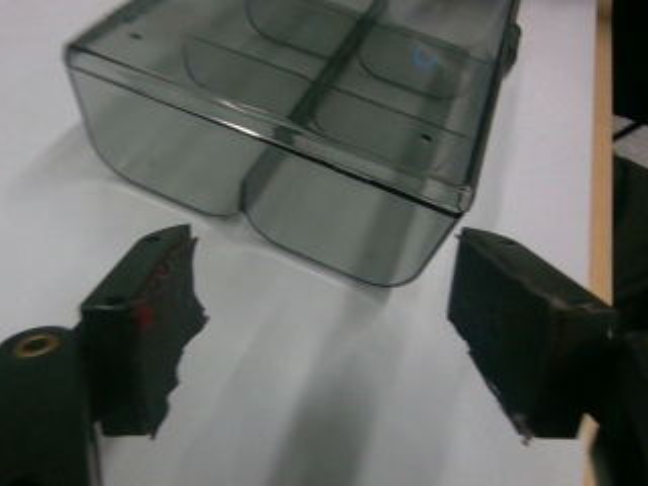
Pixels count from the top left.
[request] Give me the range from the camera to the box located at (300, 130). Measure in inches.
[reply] Approximately 5 in
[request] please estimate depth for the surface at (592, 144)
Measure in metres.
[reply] Approximately 0.23 m
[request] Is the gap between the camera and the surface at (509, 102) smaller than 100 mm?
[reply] No
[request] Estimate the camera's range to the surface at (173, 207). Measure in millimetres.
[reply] Approximately 156 mm
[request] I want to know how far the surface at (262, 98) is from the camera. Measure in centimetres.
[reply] Approximately 20 cm
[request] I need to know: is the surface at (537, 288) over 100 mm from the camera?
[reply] No
